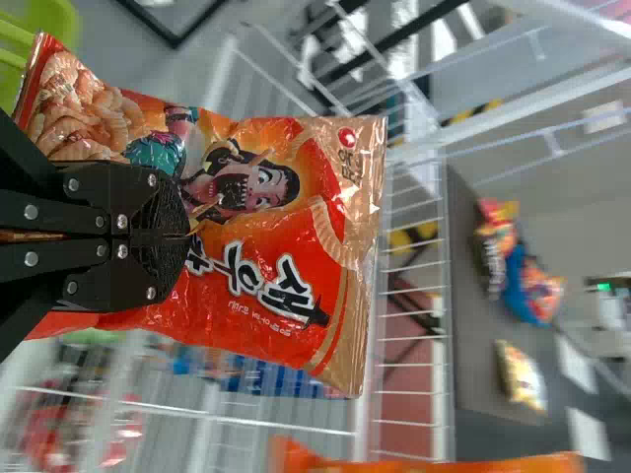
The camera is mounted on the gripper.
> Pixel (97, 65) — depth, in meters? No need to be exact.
1.2 meters.
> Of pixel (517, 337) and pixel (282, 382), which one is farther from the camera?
Pixel (517, 337) is further.
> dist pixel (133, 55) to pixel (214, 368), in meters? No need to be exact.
About 1.3 meters.
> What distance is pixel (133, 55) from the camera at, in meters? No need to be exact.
Its depth is about 1.3 meters.
